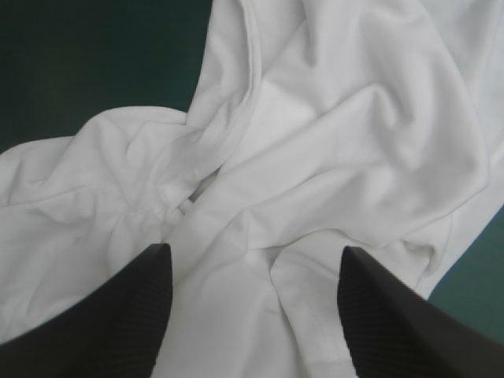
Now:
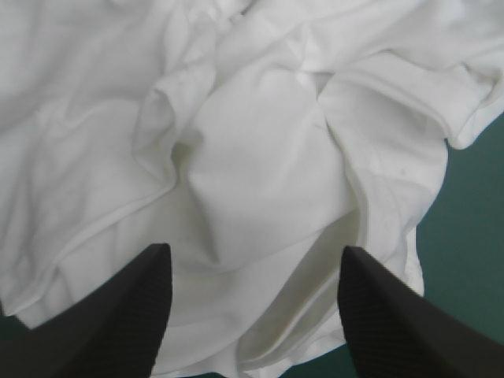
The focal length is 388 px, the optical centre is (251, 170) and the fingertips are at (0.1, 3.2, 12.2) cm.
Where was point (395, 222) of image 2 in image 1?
out of view
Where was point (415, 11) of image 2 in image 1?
[344, 190]
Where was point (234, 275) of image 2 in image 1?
out of view
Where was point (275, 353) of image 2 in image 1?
out of view
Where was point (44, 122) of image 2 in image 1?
[8, 317]
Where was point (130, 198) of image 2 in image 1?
out of view
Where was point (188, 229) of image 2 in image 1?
out of view
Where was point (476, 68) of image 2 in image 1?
[412, 242]
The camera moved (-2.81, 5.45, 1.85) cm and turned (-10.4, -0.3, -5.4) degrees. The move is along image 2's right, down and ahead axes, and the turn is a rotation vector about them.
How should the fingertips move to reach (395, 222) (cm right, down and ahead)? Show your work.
Match in image 1: out of view, so can't triangulate
Depth ≈ 17.9 cm
Right of the camera = (x - centre x) * depth / focal length = (395 - 251) * 17.9 / 388 = 6.6 cm
Down from the camera = (y - centre y) * depth / focal length = (222 - 170) * 17.9 / 388 = 2.4 cm
From the fingertips = (right, down, depth) - fingertips = (6.6, 2.4, 17.9) - (0.1, 3.2, 12.2) = (6.5, -0.8, 5.7) cm
Would closing now pinch that exact spot? no
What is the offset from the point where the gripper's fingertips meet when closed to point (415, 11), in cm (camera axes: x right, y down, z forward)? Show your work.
Match in image 1: (344, 190)
Lens distortion: small
Corrected for the turn = (344, 190) rotated by (10.4, 0.3, 5.4) degrees = (348, 128)
Disparity in y = 128 - 11 = 117 px
Pixels from centre = 128 - 170 = -42 px
Depth = (focal length * move down - pixels from centre * move ahead) / disparity = (388 * 5.45 - (-42) * 1.85) / 117 = (2114.6 - (-77.7)) / 117 = 2192.3 / 117 = 18.7 cm
Right of the camera = (x - centre x) * depth / focal length = (415 - 251) * 18.7 / 388 = 7.9 cm
Down from the camera = (y - centre y) * depth / focal length = (11 - 170) * 18.7 / 388 = -7.7 cm
From the fingertips = (right, down, depth) - fingertips = (7.9, -7.7, 18.7) - (0.1, 3.2, 12.2) = (7.8, -10.9, 6.5) cm
Would closing now pinch that exact spot? no
